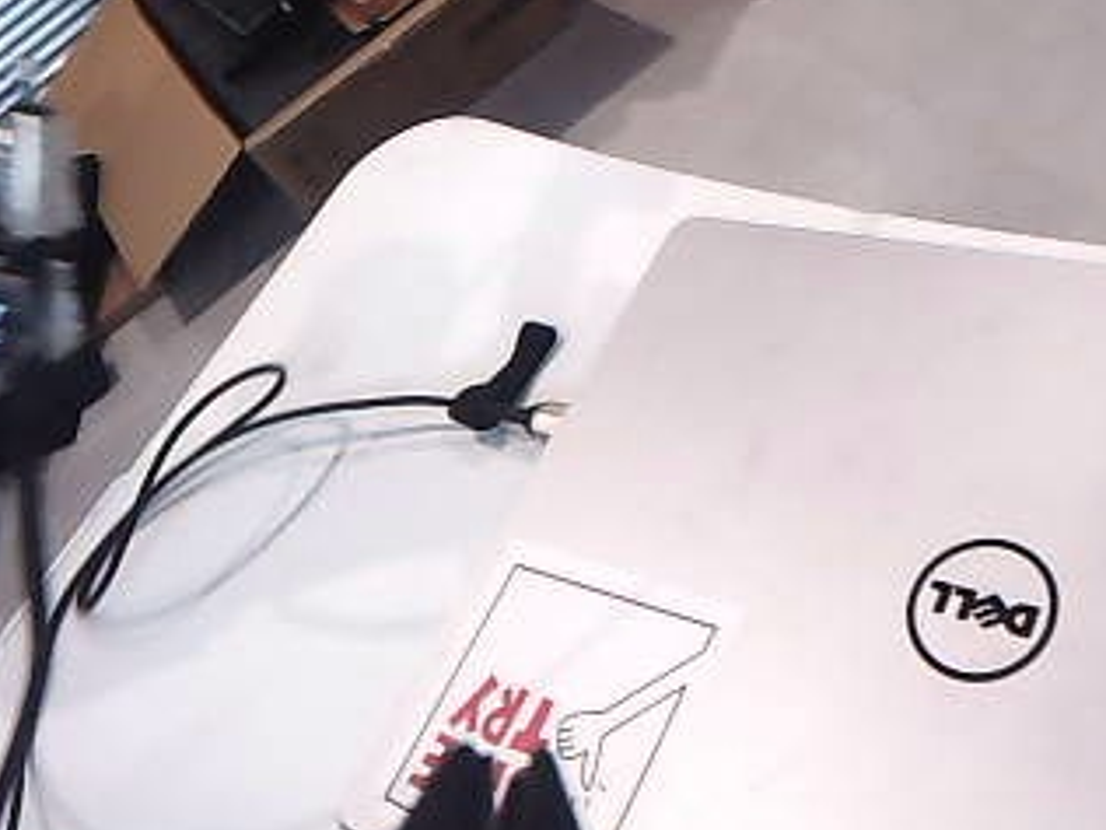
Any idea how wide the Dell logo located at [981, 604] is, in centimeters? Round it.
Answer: Approximately 4 centimeters.
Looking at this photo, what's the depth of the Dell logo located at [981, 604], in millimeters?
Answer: Approximately 414 millimeters.
